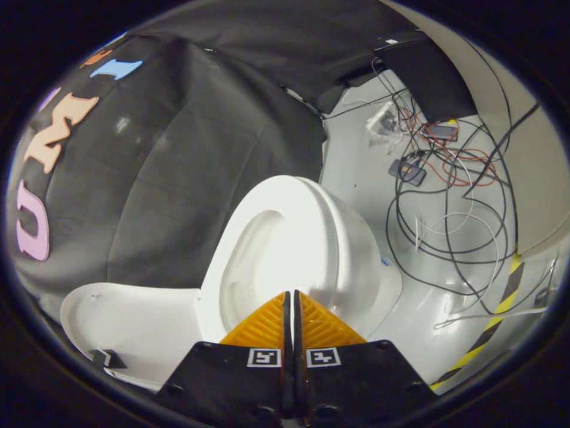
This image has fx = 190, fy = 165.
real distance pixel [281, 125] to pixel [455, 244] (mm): 753
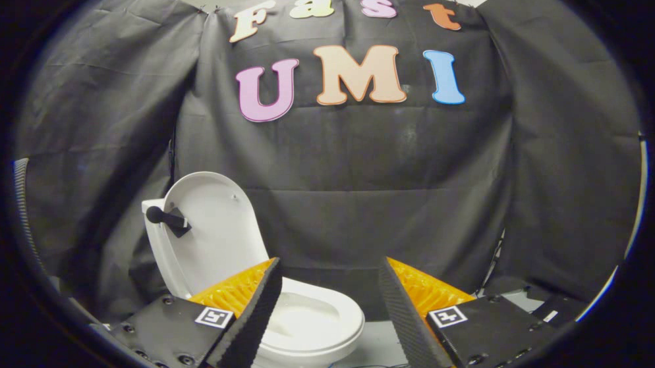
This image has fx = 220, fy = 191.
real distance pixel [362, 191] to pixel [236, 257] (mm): 485
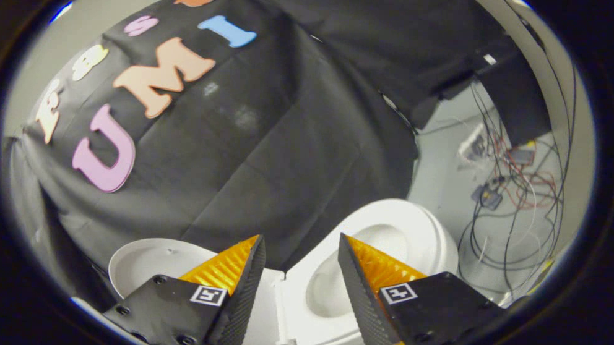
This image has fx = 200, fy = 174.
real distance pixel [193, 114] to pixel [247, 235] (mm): 470
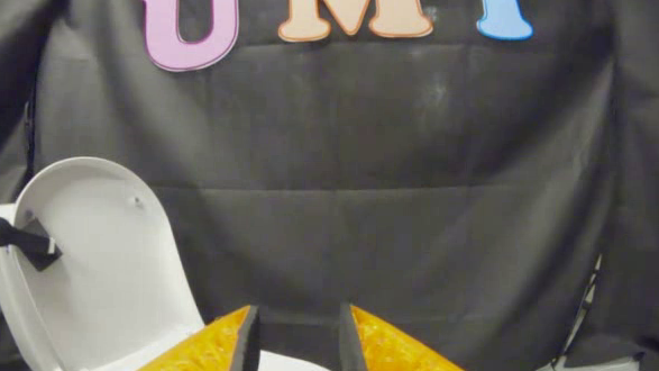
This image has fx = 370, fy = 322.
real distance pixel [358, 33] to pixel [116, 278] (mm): 689
